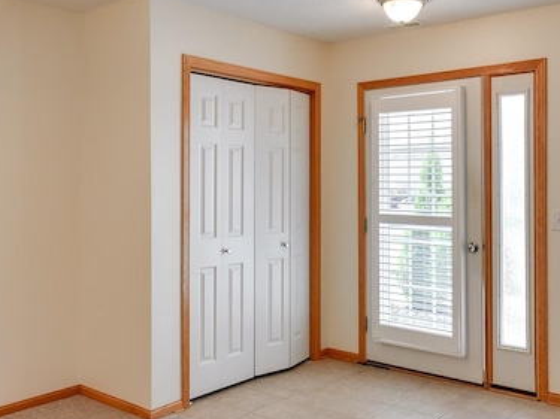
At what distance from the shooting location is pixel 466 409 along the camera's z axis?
3.47 metres

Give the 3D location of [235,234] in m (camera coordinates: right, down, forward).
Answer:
(-0.29, 0.17, 3.97)

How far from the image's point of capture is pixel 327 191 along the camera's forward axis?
15.0ft

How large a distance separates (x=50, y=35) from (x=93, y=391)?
2.21m

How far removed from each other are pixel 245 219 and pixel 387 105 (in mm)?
1289

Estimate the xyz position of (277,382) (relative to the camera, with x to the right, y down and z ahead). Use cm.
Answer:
(-2, 116, 404)

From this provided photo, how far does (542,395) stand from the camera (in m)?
3.52

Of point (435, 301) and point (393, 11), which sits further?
point (435, 301)

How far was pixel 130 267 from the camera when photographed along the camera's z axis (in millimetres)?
3543

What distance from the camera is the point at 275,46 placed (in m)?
4.13

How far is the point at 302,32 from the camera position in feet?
13.8

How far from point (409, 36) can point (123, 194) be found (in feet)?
7.20

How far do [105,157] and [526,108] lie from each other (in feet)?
8.52

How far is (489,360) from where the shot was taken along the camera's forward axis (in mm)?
3775

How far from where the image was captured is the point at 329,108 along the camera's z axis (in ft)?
14.9

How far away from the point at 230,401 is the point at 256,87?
2.05m

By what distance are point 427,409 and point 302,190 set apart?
179 centimetres

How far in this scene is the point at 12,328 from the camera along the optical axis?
3644 mm

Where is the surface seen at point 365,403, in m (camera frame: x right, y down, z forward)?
(0.52, 1.18, 3.61)
